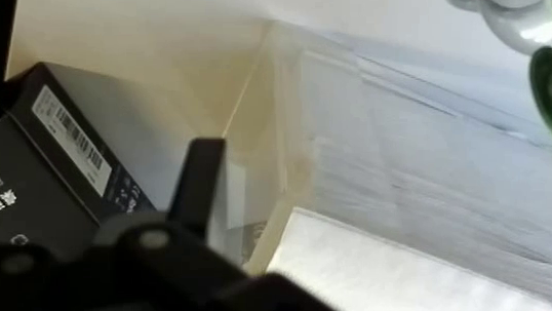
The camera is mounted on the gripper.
When the point at (351, 3) and the point at (308, 135) are compared by distance to the camera, the closer is the point at (308, 135).
The distance from the point at (351, 3) to the point at (327, 148) is 123mm.
From where the picture was taken, the point at (404, 14) is about 420mm away.
The 3D distance between the point at (238, 257) and the point at (147, 190) comes to 133mm.
Of the two, the point at (327, 148) and the point at (223, 190), the one nearest the camera is the point at (223, 190).
Measured in 3D, the distance from the point at (223, 190) to the point at (308, 135) is 183mm.
